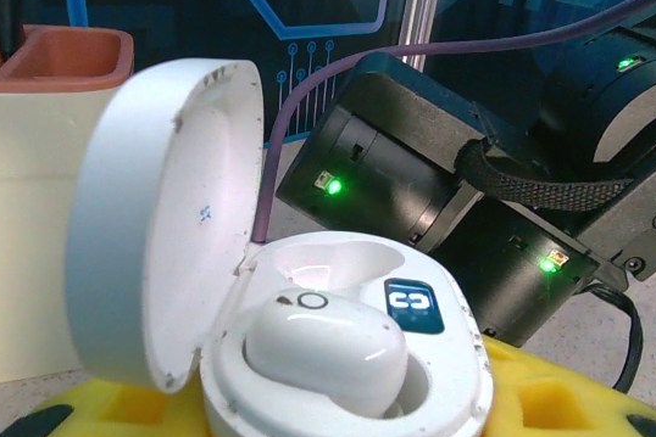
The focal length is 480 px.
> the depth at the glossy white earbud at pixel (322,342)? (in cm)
5 centimeters
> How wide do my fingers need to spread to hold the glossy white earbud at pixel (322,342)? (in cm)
1 centimeter
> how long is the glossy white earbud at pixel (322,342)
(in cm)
2 centimeters
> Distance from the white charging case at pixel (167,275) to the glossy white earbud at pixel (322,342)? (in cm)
3 centimeters
